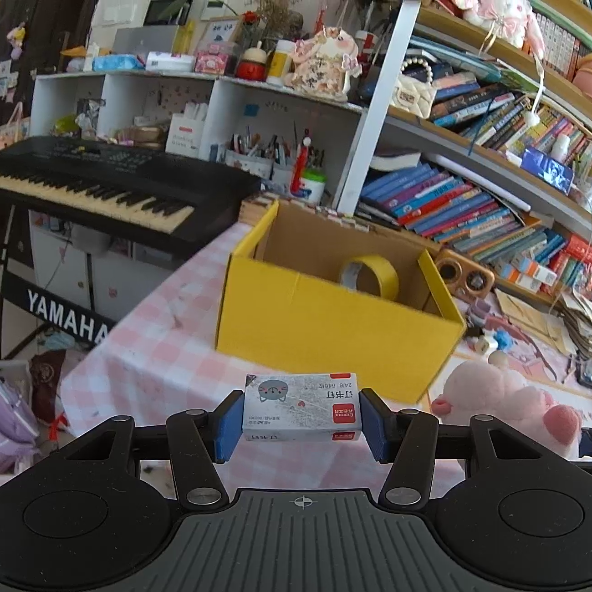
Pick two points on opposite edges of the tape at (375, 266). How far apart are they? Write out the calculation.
True size ≈ 8.0 cm
Edge pixels: (343, 266), (398, 281)
Apparent size = √((398 - 343)² + (281 - 266)²) = 57 px
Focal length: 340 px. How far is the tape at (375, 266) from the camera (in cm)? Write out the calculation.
Depth = focal length × true size / apparent size = 340 × 8.0 / 57 = 47.7 cm
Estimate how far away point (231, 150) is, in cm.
88.6
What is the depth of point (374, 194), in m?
0.819
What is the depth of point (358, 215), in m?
0.805
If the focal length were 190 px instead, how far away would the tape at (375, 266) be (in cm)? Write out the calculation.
Depth = focal length × true size / apparent size = 190 × 8.0 / 57 = 26.7 cm
